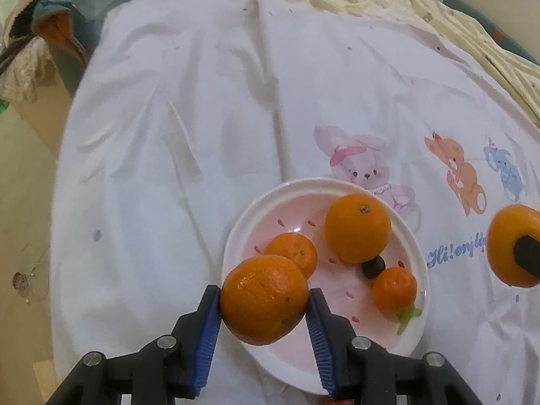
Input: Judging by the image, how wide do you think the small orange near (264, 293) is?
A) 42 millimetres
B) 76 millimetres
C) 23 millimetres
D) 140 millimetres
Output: A
